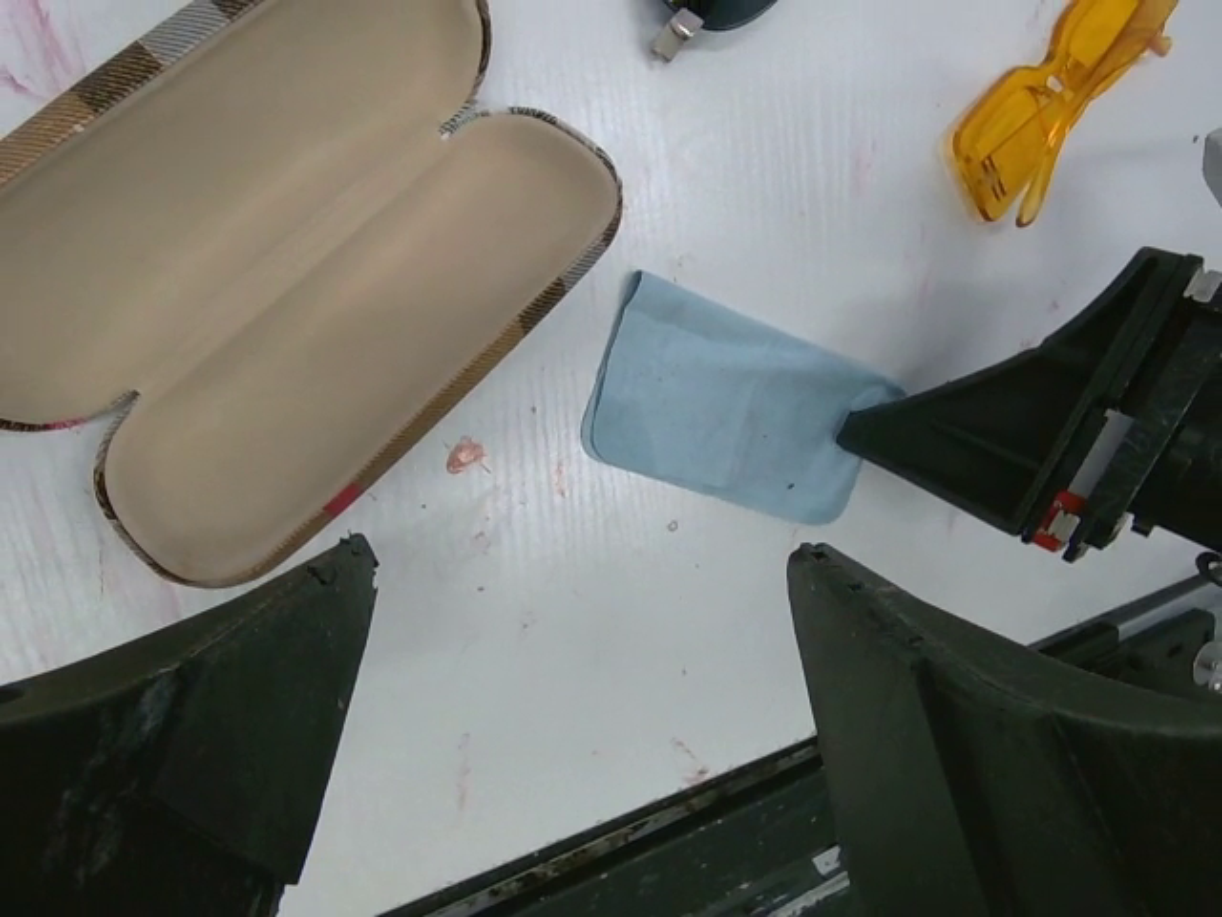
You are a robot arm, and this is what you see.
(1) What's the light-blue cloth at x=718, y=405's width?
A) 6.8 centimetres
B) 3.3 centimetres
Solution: A
